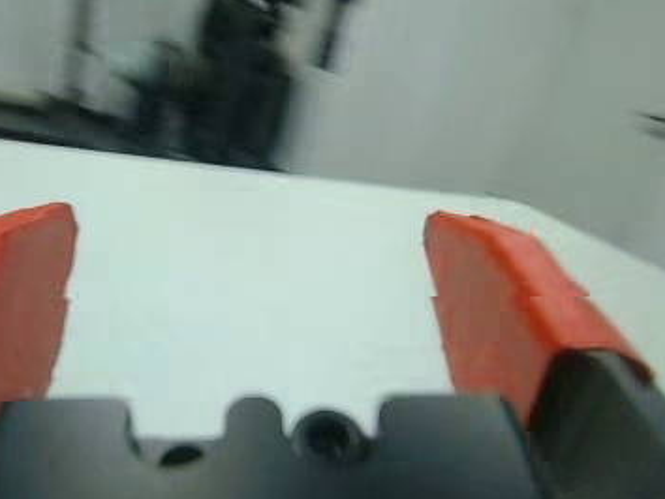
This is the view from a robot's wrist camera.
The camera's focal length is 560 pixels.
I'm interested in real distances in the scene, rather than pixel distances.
- distance from the point at column 493, row 75 to the point at column 457, row 64: 0.23 m.
- distance between the point at column 8, row 34 and the point at column 451, row 182: 2.34 m.
- depth of the point at column 8, row 34: 2.28 m.
- measured depth of the point at column 472, row 29: 2.96 m.
- Distance (the point at column 481, row 66, the point at column 451, row 156): 0.47 m.
- distance from camera to the point at column 457, row 64: 3.01 m.
- the point at column 493, row 75 camera distance: 3.11 m.
